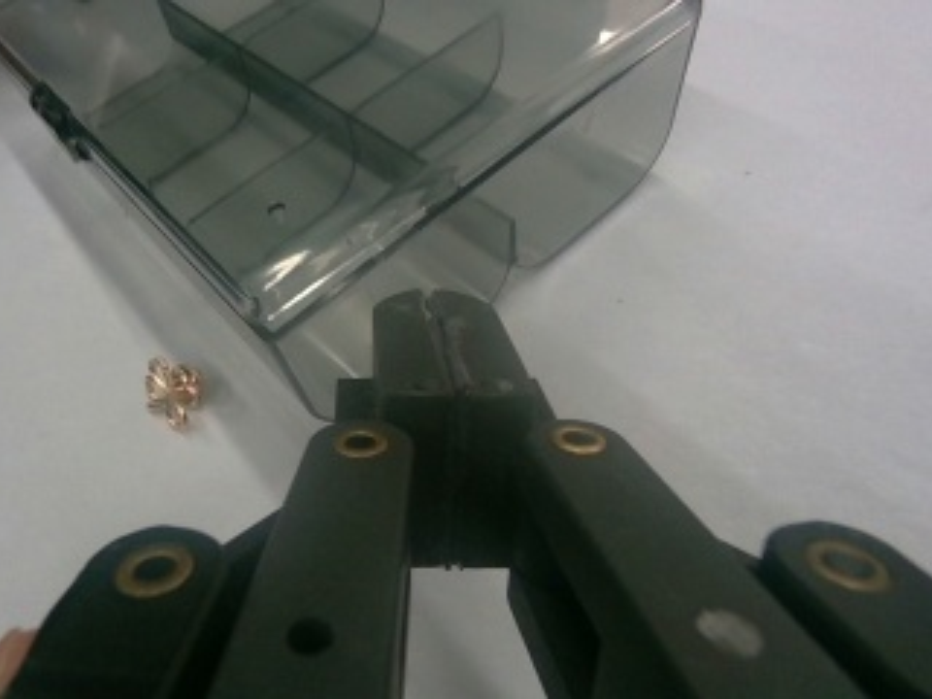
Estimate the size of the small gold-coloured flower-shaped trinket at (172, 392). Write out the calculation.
Real size: about 1.4 cm
Opposite edges: (166, 418), (179, 364)
Size in the image = sqrt((179 - 166)^2 + (418 - 364)^2) = 56 px
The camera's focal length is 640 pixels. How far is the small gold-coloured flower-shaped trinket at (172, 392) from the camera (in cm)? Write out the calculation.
Distance = focal length * real size / size in the image = 640 * 1.4 / 56 = 16.0 cm
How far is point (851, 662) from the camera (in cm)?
4.9
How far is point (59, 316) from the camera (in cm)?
18.7
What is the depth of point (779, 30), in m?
0.201
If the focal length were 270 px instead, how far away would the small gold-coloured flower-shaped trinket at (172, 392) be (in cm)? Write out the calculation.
Distance = focal length * real size / size in the image = 270 * 1.4 / 56 = 6.8 cm
